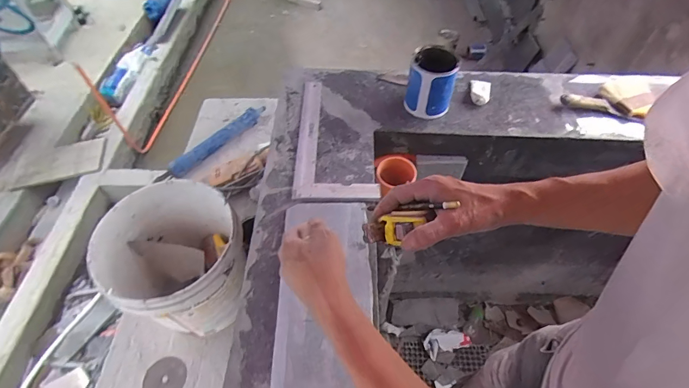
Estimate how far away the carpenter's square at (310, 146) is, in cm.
80.9
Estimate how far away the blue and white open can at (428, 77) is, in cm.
80.9
